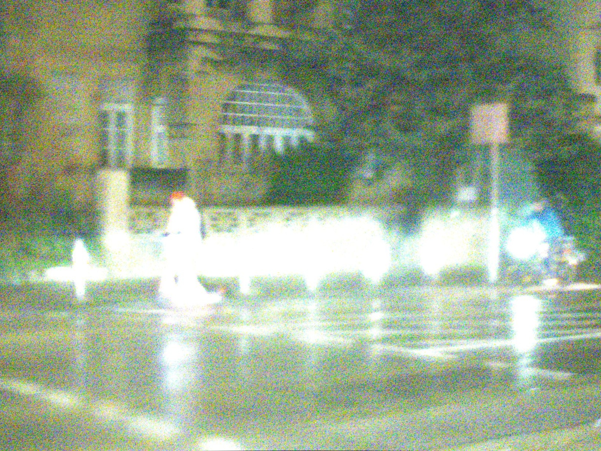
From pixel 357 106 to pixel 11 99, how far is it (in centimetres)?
802

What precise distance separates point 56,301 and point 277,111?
48.0ft

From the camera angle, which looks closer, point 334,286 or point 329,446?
point 329,446

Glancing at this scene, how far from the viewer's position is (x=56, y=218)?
23.2 m

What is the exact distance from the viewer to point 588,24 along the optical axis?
41551 mm

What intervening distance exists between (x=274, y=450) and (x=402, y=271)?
1855cm

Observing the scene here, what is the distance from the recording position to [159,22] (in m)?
30.8

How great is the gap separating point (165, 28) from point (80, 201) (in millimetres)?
8475

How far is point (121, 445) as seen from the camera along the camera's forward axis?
7690 millimetres

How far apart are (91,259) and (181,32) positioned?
37.6 feet

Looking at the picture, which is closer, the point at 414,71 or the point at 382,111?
the point at 414,71

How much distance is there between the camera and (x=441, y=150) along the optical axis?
93.7 feet

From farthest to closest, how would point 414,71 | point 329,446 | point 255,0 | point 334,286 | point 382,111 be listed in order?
point 255,0 > point 382,111 > point 414,71 > point 334,286 > point 329,446

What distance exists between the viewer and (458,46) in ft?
91.7

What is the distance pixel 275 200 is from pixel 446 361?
1786cm

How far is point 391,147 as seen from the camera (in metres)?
29.1

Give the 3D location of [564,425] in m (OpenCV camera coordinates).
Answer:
(1.79, 1.35, 8.75)

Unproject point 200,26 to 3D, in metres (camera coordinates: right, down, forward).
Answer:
(-2.30, -4.54, 29.57)

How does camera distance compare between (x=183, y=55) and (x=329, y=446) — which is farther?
(x=183, y=55)

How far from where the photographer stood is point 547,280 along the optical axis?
2428cm

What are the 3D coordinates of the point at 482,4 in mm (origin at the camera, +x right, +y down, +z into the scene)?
(3952, -4767, 27908)

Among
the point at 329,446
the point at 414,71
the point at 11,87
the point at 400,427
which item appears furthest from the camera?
the point at 414,71

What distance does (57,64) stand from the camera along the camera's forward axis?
95.3 ft
